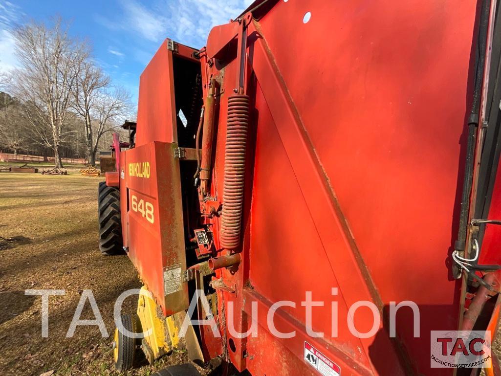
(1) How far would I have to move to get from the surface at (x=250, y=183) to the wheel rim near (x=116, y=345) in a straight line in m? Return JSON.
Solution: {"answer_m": 1.83}
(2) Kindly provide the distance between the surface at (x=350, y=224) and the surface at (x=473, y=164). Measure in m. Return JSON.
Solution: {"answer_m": 0.46}
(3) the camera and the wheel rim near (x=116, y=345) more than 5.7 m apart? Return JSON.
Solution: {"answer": false}
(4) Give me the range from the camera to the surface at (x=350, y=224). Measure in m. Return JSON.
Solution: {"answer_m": 1.20}
